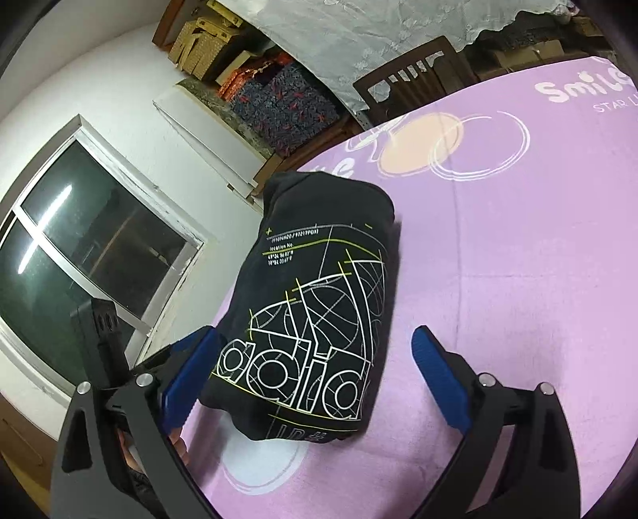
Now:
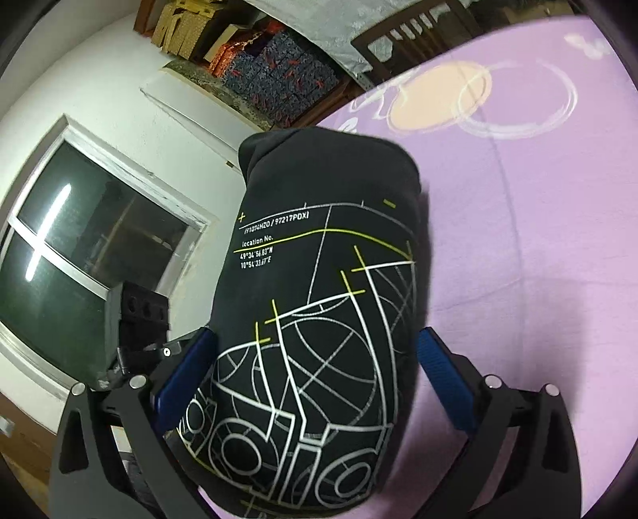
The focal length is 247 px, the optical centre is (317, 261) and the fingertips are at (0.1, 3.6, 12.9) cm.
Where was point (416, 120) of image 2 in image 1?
[400, 166]
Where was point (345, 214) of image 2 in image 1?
[341, 231]
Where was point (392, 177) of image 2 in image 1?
[374, 210]
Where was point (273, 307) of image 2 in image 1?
[297, 282]
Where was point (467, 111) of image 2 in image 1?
[439, 159]
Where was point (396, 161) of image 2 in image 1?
[378, 200]
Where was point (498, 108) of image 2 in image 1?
[463, 157]
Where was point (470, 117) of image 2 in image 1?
[441, 164]
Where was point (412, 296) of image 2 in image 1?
[381, 282]
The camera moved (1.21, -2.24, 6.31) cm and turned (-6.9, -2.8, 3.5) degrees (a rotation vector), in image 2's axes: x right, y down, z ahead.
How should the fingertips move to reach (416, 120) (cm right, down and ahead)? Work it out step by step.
Same point in image 1: (400, 166)
Lens distortion: too large to triangulate
Depth ≈ 21.7 cm
Right of the camera ≈ 10.7 cm
Down from the camera ≈ -15.1 cm
From the fingertips = (right, down, depth) - fingertips = (10.7, -15.1, 21.7) - (0.1, 3.6, 12.9) = (10.6, -18.7, 8.8) cm
Between the fingers? no
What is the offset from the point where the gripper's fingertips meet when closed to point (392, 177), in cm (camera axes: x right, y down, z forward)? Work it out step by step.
Same point in image 1: (374, 210)
Lens distortion: small
With the camera's turn undone = (374, 210) rotated by (6.9, 2.8, -3.5) degrees = (385, 173)
Parallax in x = 385 - 392 = -7 px, too small to triangulate
Depth ≈ 12.9 cm
Right of the camera ≈ 4.3 cm
Down from the camera ≈ -4.7 cm
From the fingertips = (right, down, depth) - fingertips = (4.3, -4.7, 12.9) - (0.1, 3.6, 12.9) = (4.2, -8.3, 0.0) cm
Between the fingers? no
